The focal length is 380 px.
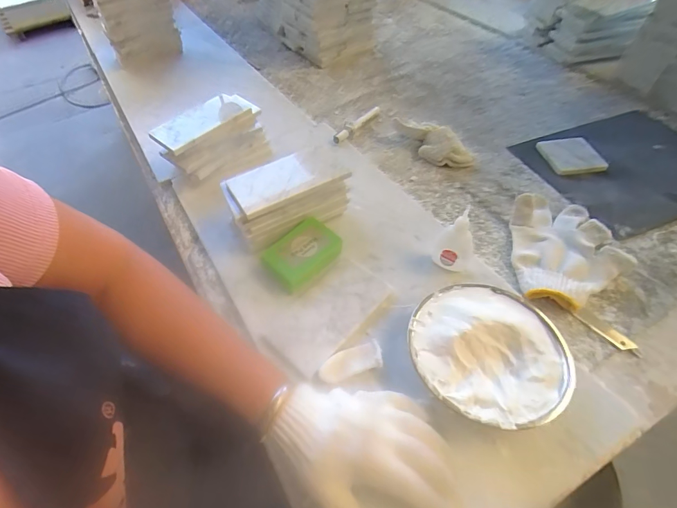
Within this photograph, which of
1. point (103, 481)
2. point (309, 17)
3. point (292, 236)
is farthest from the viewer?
point (309, 17)

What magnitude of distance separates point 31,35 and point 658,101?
2619 mm

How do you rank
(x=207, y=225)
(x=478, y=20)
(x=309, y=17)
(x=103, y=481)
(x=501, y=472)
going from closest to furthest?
(x=103, y=481) < (x=501, y=472) < (x=207, y=225) < (x=309, y=17) < (x=478, y=20)

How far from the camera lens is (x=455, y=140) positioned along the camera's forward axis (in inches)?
24.16

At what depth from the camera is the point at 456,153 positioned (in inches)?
24.38

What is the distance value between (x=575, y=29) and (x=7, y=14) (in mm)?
2619

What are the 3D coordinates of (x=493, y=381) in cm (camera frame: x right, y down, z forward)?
(14.7, 12.3, 38.7)

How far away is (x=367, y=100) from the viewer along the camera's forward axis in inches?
28.84

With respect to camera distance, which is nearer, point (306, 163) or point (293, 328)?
point (293, 328)

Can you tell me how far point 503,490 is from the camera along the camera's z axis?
0.355m

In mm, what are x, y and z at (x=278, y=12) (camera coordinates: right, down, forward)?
(-128, -506, 792)

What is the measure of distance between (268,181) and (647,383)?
47.5 cm

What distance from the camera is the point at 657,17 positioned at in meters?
0.679

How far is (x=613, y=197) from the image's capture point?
1.934 feet

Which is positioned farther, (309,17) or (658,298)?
(309,17)

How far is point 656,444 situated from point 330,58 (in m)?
1.252

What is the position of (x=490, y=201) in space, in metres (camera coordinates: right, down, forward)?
(0.221, -0.077, 0.589)

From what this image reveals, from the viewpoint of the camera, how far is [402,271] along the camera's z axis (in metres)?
0.494

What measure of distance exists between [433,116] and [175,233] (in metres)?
0.505

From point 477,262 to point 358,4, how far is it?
0.579 meters

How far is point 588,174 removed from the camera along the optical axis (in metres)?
0.623

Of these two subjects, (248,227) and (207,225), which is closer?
(248,227)

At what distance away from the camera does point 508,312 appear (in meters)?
0.418
